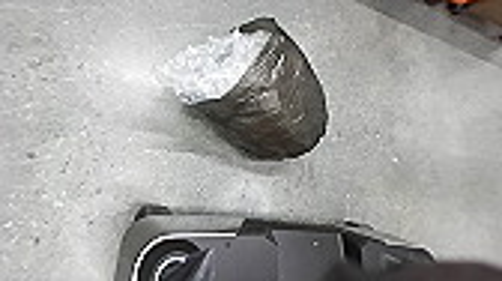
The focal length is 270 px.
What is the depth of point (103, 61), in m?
0.670
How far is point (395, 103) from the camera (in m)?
1.076
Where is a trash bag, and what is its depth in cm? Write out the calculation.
Location: (267, 115)
Edges: (239, 144), (301, 52)
Apparent size = √((301 - 239)² + (144 - 52)²) = 111 px
Real size ≈ 25.9 cm
Distance from the camera = focal length × real size / apparent size = 270 × 25.9 / 111 = 63.0 cm
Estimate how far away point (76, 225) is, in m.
0.601
